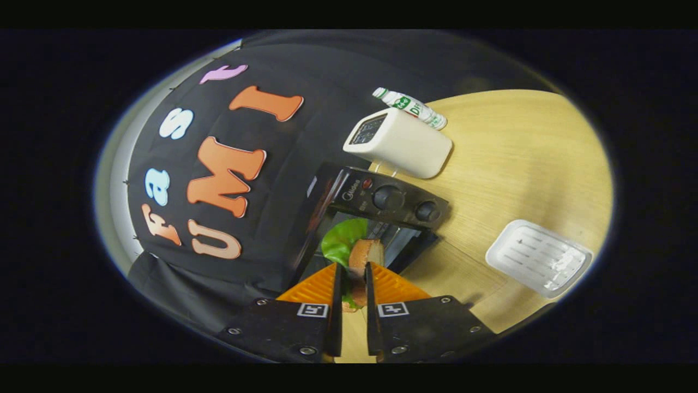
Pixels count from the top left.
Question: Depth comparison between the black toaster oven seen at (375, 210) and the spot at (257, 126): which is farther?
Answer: spot at (257, 126)

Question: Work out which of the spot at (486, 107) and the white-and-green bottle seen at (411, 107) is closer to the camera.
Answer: spot at (486, 107)

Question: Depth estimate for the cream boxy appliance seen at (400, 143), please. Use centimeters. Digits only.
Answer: 27.1

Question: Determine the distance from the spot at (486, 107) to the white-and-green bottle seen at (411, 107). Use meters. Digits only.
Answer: 0.166

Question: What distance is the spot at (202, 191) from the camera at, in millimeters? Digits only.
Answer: 499

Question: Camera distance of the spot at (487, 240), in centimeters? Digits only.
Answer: 18.9

